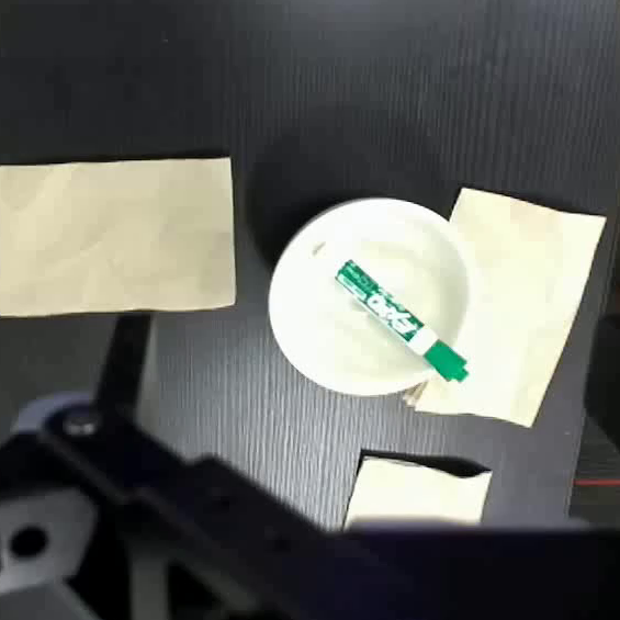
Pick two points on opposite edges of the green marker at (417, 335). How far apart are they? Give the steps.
Real size ≈ 10.5 cm
Opposite edges: (340, 267), (463, 377)
Apparent size = √((463 − 340)² + (377 − 267)²) = 165 px
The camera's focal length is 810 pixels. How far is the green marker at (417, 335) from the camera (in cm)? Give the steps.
Distance from the camera = focal length × real size ÷ apparent size = 810 × 10.5 ÷ 165 = 51.5 cm
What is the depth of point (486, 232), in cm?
54.7
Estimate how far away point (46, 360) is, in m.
0.569
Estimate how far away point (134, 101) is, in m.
0.508
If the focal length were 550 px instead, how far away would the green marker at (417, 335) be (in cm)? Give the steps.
Distance from the camera = focal length × real size ÷ apparent size = 550 × 10.5 ÷ 165 = 35.0 cm
